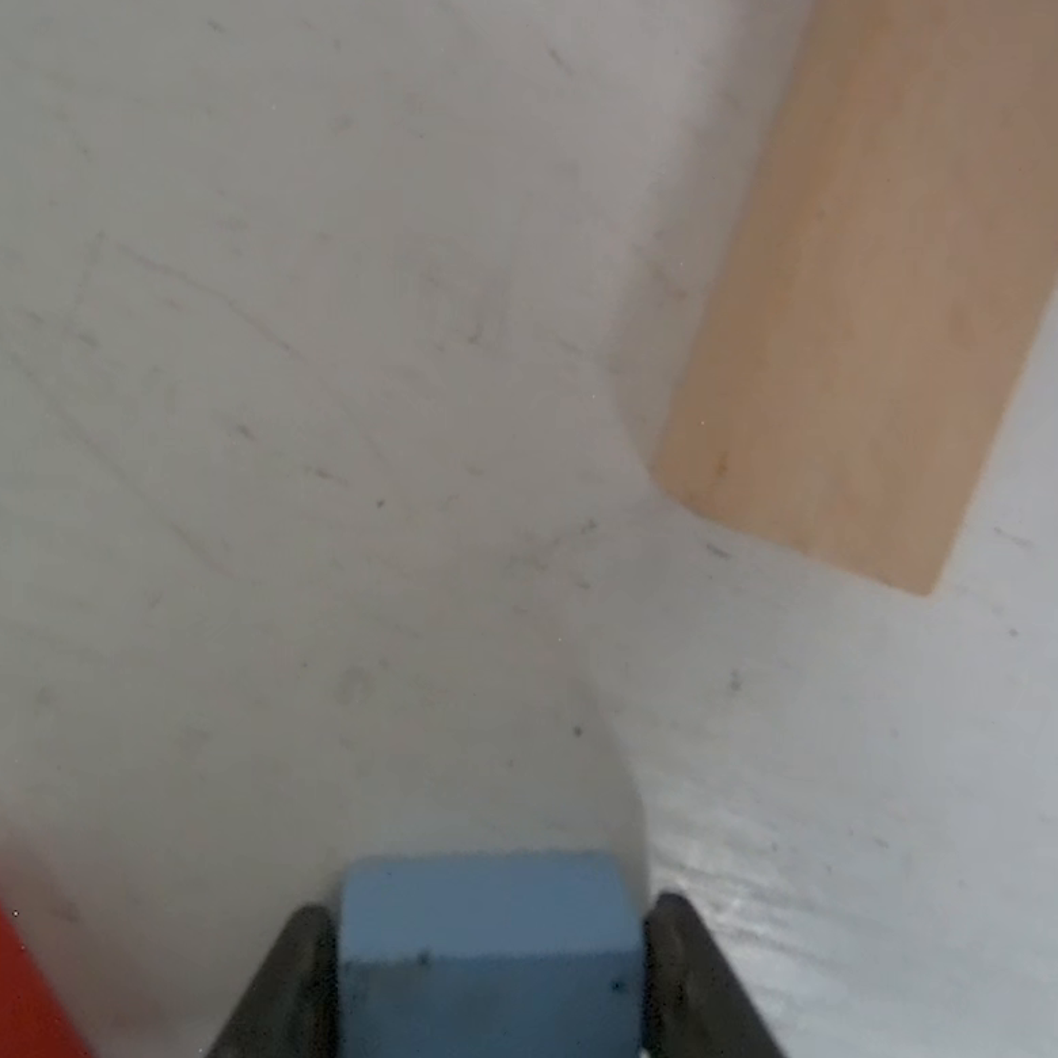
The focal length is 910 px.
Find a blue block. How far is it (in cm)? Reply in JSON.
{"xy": [488, 951], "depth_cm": 8.2}
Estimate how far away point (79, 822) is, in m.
0.09
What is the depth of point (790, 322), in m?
0.07
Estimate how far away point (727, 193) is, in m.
0.09
